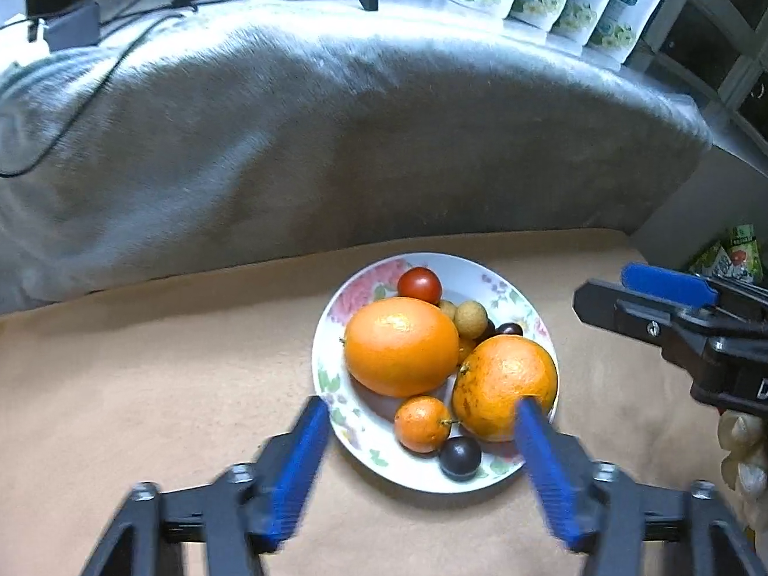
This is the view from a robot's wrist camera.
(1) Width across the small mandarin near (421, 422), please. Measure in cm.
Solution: 3.6 cm
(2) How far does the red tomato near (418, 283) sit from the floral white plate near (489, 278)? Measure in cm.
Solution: 6.9 cm
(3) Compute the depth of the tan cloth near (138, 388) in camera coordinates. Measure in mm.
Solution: 204 mm
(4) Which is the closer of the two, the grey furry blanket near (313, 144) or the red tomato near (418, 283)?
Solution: The grey furry blanket
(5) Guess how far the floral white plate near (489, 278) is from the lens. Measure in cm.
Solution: 29.2 cm
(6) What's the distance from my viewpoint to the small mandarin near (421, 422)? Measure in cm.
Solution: 21.1 cm
